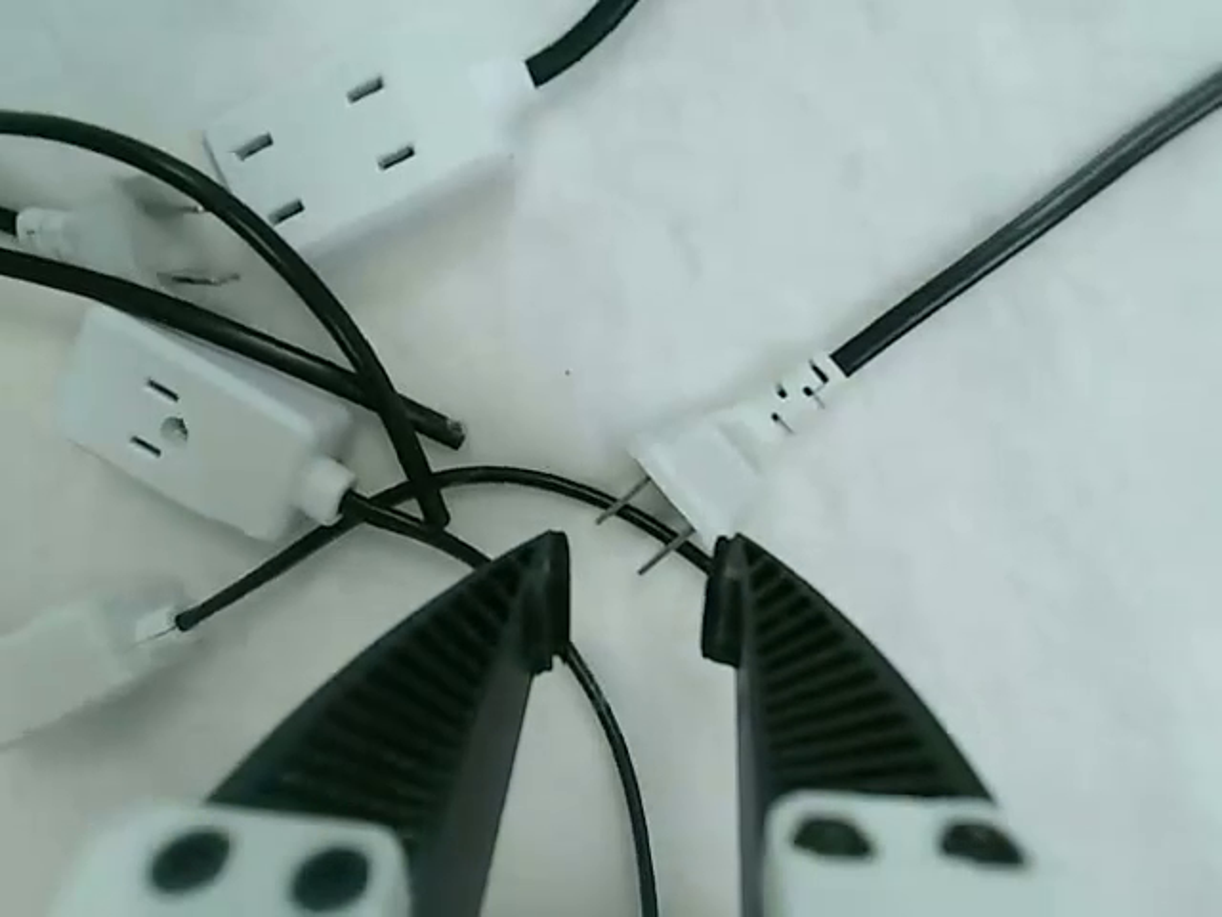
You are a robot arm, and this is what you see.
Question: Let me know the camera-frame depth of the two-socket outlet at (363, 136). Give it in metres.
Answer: about 0.164 metres

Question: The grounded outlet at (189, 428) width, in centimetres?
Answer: about 3.1 centimetres

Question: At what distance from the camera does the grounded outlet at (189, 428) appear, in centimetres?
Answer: about 16.5 centimetres

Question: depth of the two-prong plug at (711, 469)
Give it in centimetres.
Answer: about 17.0 centimetres

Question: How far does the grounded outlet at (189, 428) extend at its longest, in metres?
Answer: about 0.048 metres

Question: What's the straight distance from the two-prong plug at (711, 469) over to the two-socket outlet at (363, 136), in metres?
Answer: about 0.092 metres

